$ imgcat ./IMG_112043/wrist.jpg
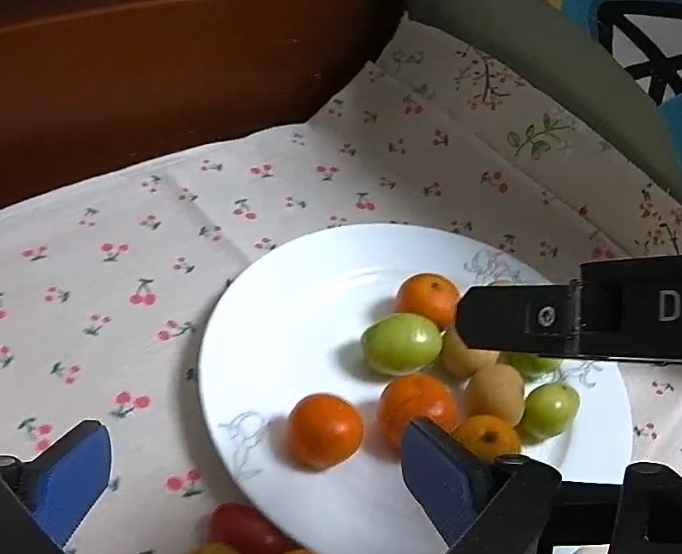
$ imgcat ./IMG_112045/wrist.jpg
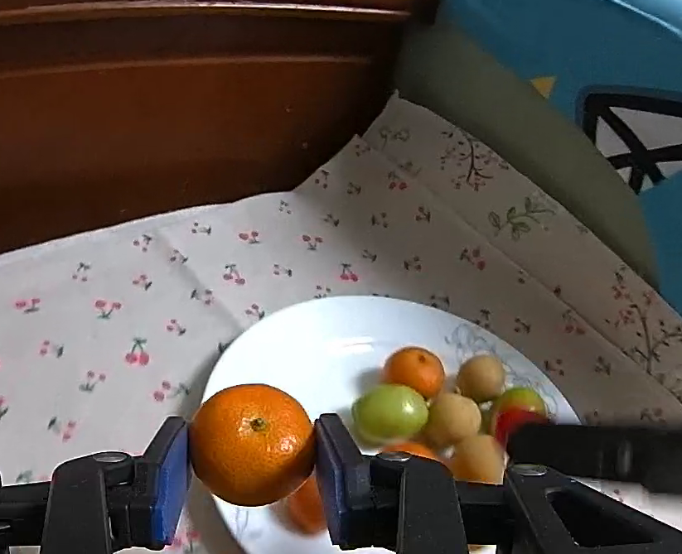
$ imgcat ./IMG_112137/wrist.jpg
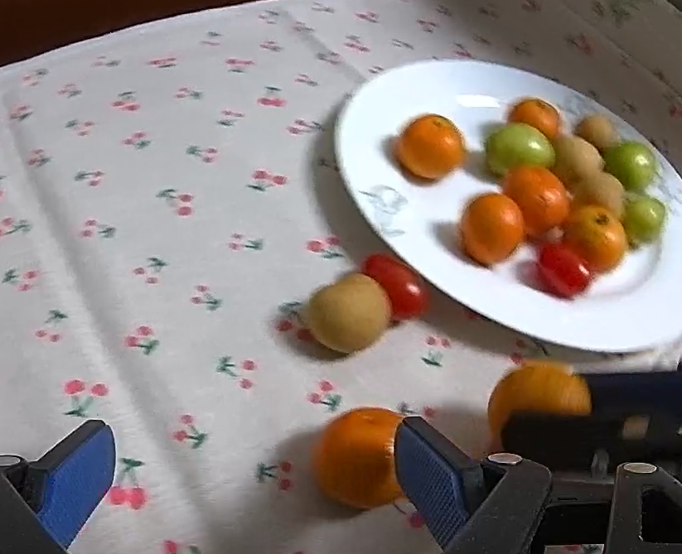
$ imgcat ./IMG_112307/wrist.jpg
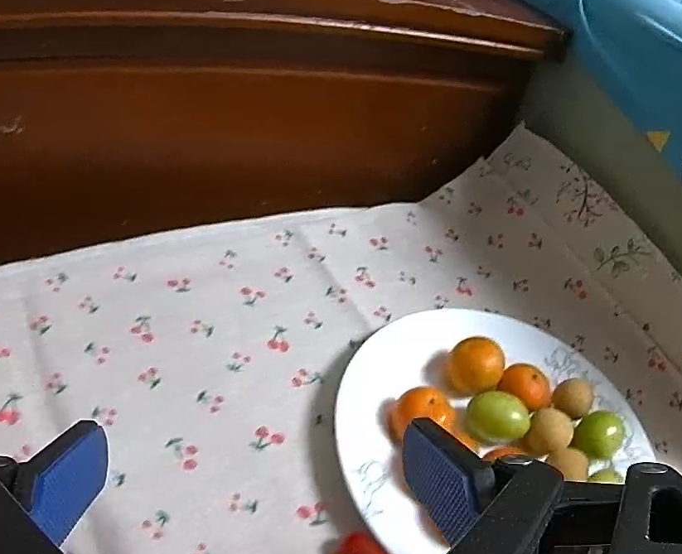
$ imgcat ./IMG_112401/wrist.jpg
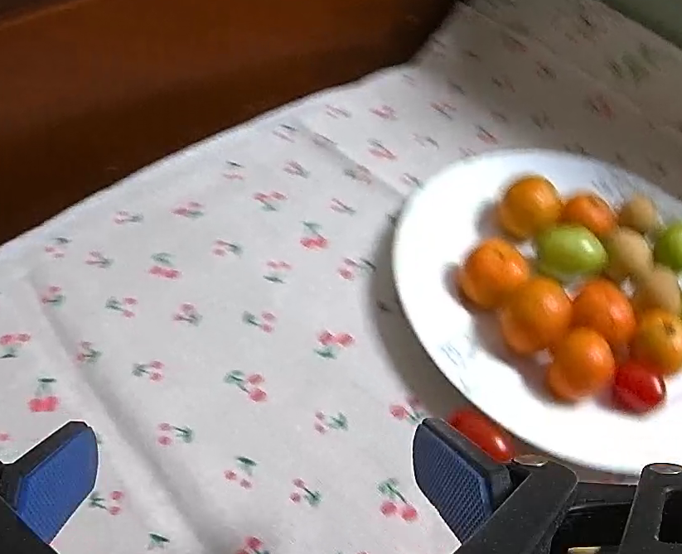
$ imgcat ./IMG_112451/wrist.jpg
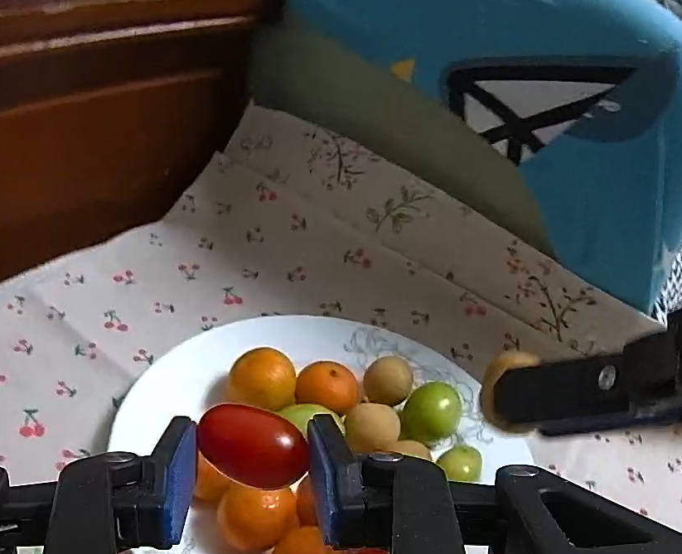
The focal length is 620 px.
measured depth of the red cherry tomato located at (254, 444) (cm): 13.6
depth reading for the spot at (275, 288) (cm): 39.7
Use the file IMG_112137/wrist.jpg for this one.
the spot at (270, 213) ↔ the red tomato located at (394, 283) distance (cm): 6.9
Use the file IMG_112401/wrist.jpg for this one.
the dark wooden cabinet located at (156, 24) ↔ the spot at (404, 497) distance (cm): 28.2
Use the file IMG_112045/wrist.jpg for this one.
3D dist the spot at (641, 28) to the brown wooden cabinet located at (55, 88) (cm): 33.9
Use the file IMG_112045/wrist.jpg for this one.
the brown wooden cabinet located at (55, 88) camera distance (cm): 31.8
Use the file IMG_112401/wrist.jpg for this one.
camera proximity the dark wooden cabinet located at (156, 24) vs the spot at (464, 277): spot at (464, 277)
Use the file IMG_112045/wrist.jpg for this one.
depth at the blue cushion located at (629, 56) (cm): 31.4
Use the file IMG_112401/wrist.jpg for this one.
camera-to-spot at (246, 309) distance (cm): 28.0
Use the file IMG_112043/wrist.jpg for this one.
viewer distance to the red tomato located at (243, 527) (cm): 20.4
